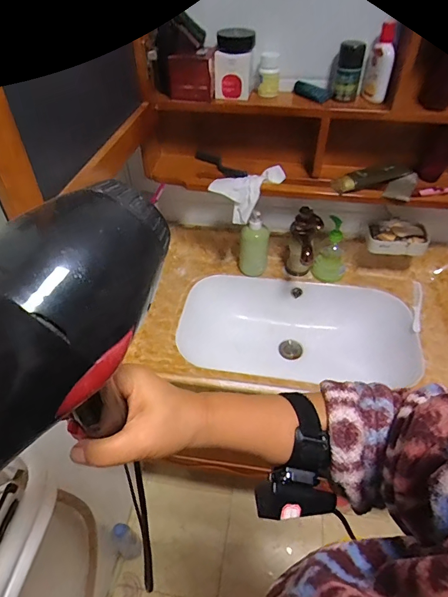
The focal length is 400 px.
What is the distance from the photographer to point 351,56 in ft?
2.484

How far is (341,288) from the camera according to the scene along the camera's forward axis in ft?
3.313

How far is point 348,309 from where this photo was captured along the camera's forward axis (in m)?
1.018

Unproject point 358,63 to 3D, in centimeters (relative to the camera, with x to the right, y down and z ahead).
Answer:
(26.2, -45.7, 76.9)

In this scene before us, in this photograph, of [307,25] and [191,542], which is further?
[191,542]

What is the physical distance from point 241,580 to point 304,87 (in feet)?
4.691

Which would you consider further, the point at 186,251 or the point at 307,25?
the point at 186,251

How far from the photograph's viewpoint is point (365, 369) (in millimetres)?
1061

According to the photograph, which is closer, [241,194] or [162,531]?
[241,194]

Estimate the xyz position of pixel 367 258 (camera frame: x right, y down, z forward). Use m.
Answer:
(0.386, -0.109, 1.065)

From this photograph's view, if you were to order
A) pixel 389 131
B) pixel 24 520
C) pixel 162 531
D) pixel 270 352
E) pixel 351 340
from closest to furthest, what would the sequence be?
pixel 24 520, pixel 389 131, pixel 351 340, pixel 270 352, pixel 162 531

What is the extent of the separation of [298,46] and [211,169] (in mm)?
316

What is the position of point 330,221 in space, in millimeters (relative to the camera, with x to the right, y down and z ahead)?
(269, -195, 1003)

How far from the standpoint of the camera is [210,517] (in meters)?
1.372

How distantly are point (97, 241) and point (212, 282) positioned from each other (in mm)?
913

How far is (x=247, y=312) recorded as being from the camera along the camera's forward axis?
112.6cm

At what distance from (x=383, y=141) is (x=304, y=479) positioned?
0.882 meters

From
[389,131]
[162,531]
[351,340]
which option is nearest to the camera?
[389,131]

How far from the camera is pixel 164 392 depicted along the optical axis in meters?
0.313

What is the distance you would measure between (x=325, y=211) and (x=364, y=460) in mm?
828

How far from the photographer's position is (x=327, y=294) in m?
1.038

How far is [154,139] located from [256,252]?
37.4 centimetres

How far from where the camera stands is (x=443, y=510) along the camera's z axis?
234 millimetres
